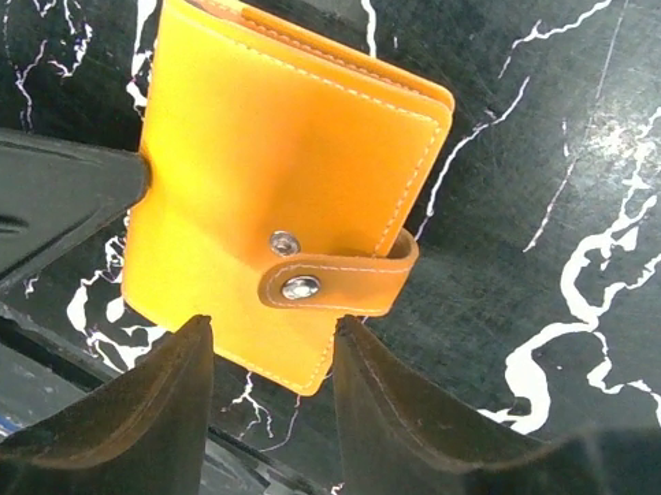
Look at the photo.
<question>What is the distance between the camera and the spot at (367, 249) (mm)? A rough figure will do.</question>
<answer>The camera is 153 mm from the spot at (367, 249).</answer>
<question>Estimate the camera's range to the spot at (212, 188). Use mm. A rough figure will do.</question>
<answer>Roughly 156 mm.</answer>
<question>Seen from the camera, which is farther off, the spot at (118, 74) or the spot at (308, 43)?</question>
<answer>The spot at (118, 74) is further away.</answer>
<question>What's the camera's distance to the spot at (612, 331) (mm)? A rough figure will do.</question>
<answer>174 mm, roughly.</answer>
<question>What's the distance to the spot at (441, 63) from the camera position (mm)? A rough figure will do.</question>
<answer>Close to 145 mm.</answer>
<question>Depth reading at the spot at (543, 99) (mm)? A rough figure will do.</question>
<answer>The camera is 143 mm from the spot at (543, 99).</answer>
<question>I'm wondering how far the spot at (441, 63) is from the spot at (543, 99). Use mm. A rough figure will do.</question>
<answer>My estimate is 25 mm.</answer>
